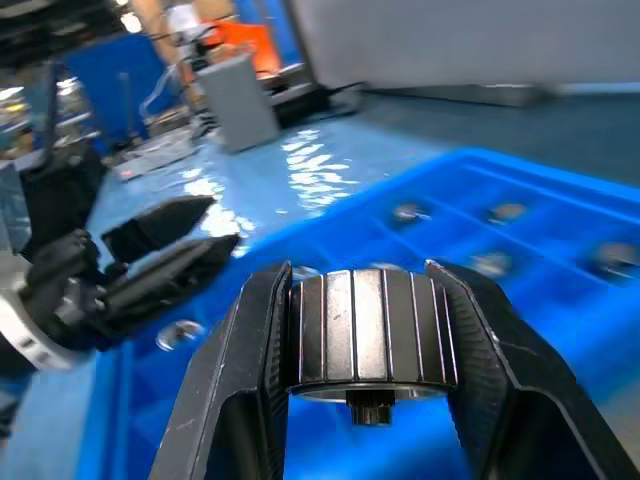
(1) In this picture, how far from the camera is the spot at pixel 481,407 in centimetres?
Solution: 6.6 centimeters
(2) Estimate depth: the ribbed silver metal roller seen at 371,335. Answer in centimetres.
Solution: 7.3 centimeters
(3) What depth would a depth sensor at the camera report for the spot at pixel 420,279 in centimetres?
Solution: 8.1 centimeters
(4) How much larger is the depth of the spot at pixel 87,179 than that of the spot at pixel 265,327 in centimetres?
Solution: 89.8 centimeters
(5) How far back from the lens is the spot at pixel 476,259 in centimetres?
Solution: 26.0 centimeters
